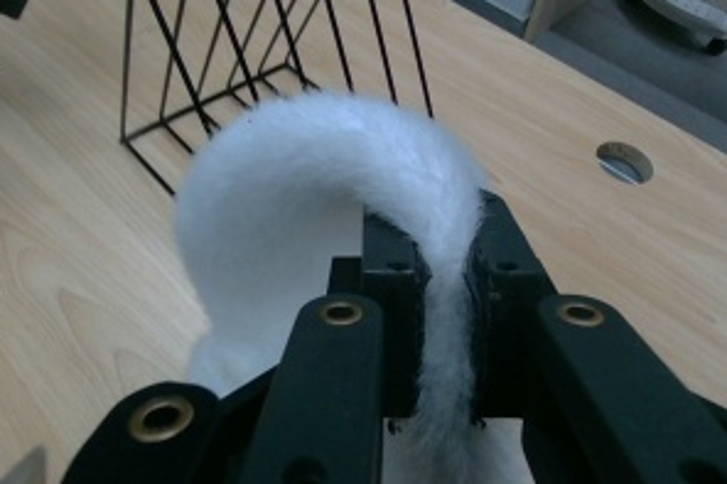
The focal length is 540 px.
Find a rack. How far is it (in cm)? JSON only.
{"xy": [261, 55], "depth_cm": 48.7}
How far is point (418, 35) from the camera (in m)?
0.54
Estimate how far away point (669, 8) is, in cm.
167.9
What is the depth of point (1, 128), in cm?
39.6
